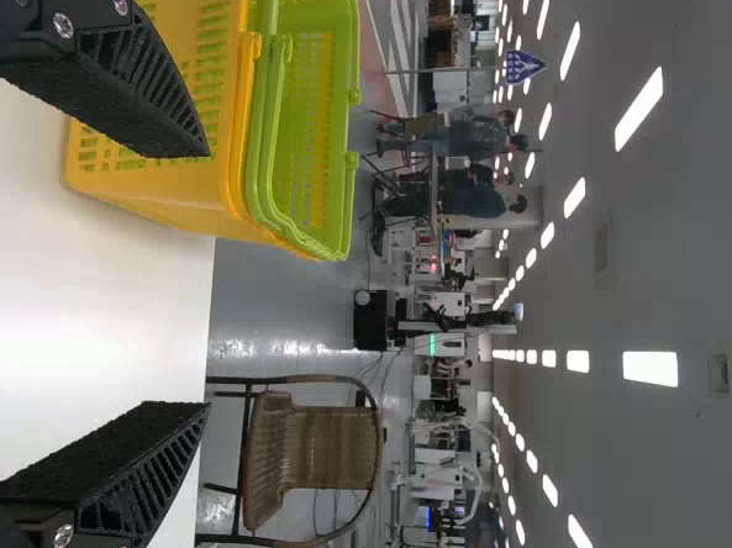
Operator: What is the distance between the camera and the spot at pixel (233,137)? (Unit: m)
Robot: around 0.37 m
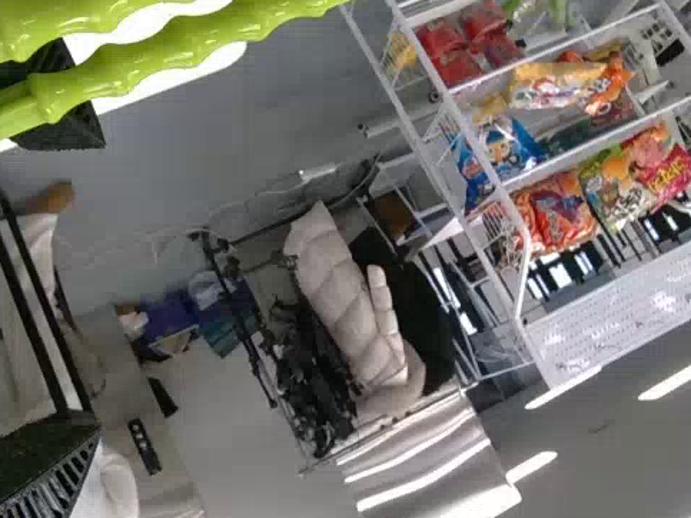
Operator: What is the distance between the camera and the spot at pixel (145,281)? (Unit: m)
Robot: around 3.54 m
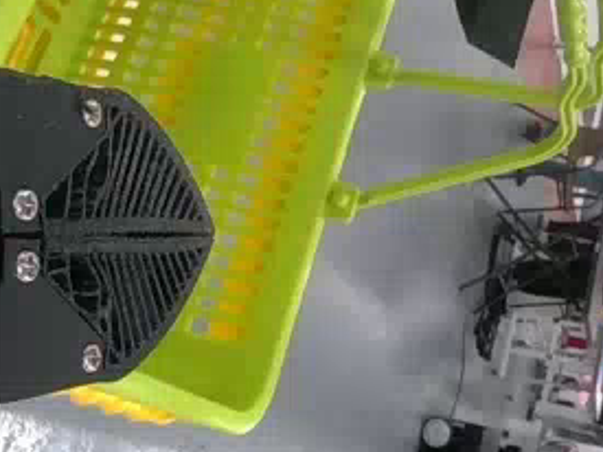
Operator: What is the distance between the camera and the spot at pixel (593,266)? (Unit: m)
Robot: around 5.11 m
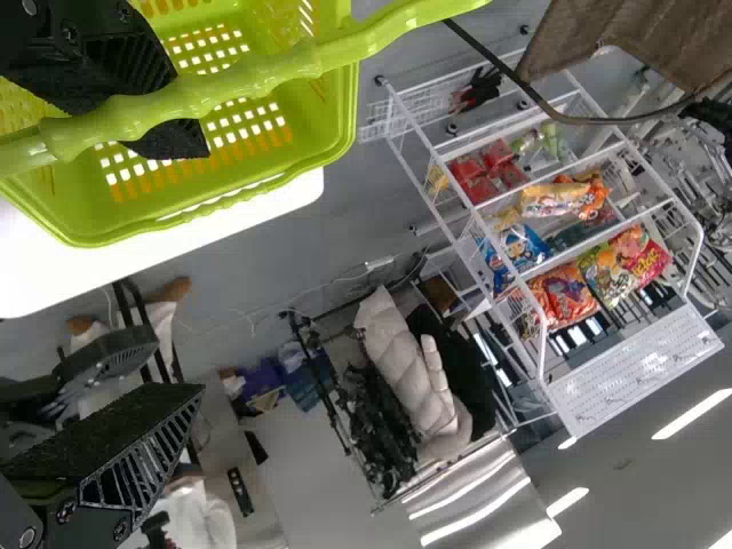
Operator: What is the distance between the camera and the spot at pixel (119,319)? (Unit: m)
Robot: around 2.22 m
